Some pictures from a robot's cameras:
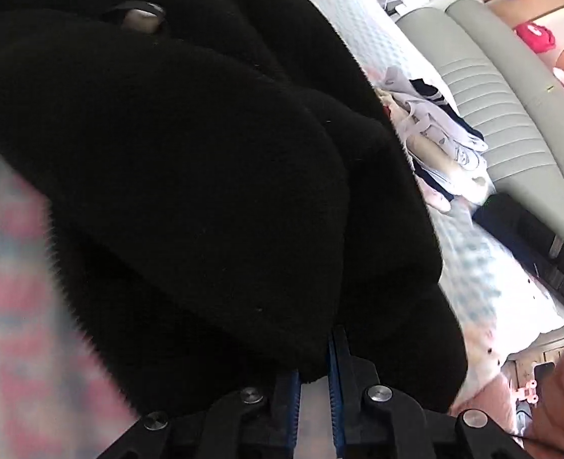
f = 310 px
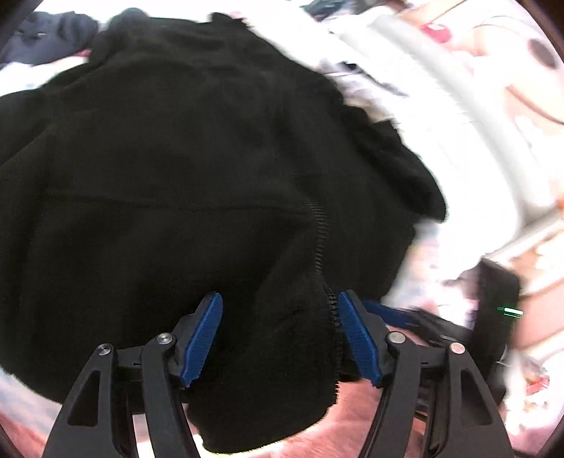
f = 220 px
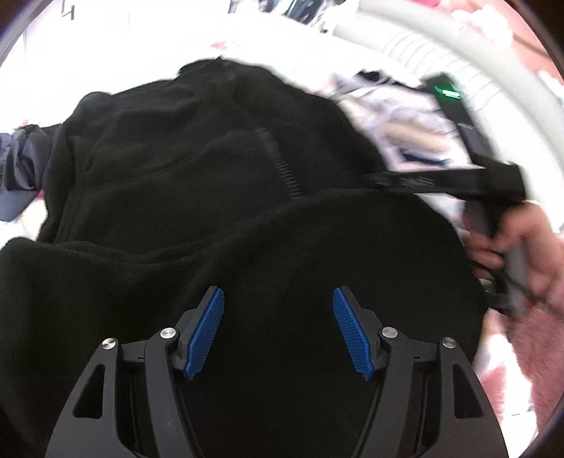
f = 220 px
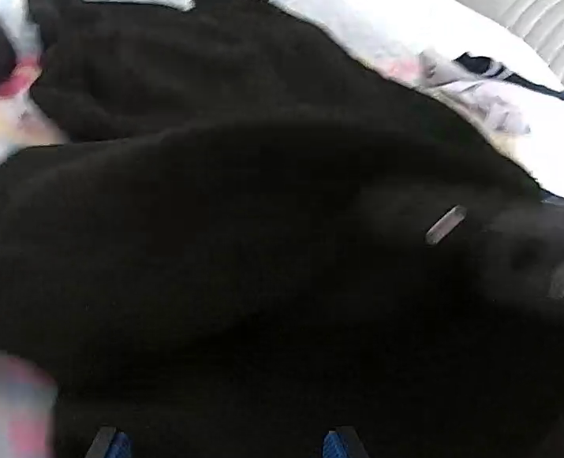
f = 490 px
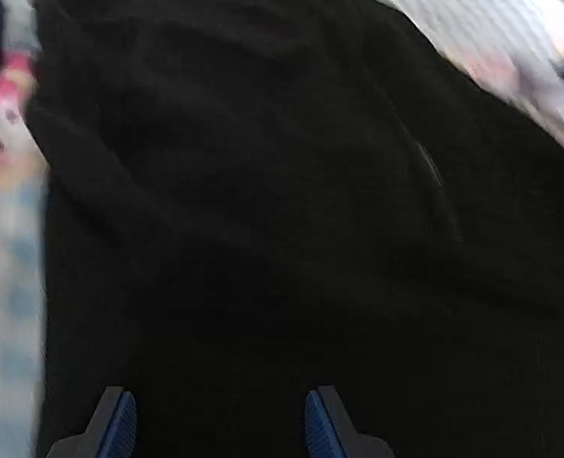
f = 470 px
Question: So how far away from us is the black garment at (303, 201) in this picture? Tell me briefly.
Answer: 24.0 centimetres.

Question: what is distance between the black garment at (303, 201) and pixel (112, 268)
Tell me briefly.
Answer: Estimated: 10.7 centimetres.

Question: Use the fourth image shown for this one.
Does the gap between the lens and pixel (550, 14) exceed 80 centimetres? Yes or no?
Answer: Yes.

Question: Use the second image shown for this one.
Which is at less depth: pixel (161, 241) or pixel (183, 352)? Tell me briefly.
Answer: Pixel (183, 352), by the look of it.

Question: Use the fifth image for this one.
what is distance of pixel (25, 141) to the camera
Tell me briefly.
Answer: Maybe 21.4 centimetres.

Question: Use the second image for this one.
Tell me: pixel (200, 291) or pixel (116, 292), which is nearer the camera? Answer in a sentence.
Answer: Pretty sure it's pixel (116, 292).

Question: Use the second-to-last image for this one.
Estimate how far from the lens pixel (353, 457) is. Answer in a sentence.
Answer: It's 9.3 centimetres away.

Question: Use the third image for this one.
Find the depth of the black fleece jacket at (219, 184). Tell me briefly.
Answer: 16.1 centimetres or so.

